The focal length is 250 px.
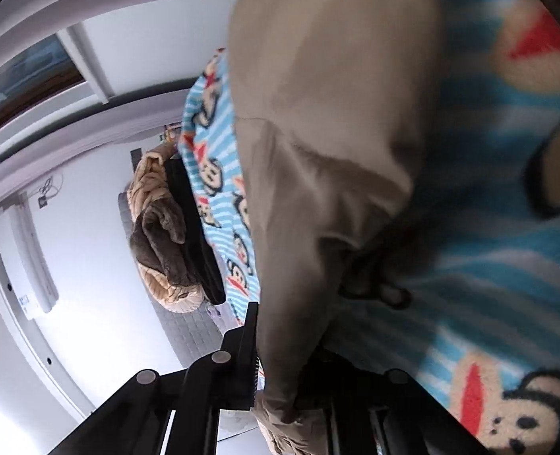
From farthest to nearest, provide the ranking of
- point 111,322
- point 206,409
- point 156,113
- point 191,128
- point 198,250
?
point 111,322, point 156,113, point 198,250, point 191,128, point 206,409

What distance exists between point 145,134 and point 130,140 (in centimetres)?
12.7

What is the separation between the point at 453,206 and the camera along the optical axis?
0.230 ft

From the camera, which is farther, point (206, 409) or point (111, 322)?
point (111, 322)

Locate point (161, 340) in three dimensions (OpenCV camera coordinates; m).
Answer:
(-1.044, 0.981, 1.804)

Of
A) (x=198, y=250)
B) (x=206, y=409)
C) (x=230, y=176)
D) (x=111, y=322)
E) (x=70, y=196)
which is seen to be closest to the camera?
(x=206, y=409)

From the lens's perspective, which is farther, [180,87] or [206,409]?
[180,87]

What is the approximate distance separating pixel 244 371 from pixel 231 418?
2.548 m

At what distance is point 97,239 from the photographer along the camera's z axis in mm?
1544

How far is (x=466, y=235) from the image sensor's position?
68mm

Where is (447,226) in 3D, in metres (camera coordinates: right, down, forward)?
(0.061, -0.002, 0.074)

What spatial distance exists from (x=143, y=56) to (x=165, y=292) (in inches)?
36.08

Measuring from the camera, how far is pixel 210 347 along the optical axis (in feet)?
5.434

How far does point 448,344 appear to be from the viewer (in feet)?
0.266

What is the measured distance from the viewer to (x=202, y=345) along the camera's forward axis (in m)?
1.643

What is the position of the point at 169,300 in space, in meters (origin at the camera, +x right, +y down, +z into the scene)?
(-0.347, 0.226, 0.690)

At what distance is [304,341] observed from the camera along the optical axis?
0.074 metres

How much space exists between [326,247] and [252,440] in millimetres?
2784

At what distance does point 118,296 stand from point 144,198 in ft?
4.959

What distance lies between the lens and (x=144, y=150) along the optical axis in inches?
63.74

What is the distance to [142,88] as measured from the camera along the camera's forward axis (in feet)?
3.250

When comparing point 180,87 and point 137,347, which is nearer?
point 180,87

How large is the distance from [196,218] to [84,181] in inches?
61.60
